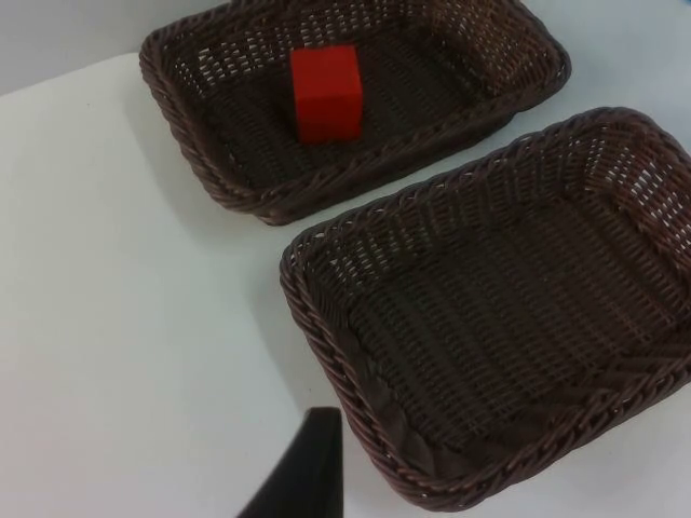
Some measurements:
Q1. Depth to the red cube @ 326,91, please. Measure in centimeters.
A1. Approximately 48.3 centimeters

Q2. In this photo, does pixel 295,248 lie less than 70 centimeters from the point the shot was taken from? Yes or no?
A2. Yes

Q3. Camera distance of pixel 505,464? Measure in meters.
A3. Approximately 0.356 meters

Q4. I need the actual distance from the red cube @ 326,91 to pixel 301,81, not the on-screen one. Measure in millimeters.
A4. Approximately 21 millimeters

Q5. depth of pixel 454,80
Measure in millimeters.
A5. Approximately 563 millimeters

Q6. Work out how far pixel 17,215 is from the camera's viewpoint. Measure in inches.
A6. Approximately 20.0 inches

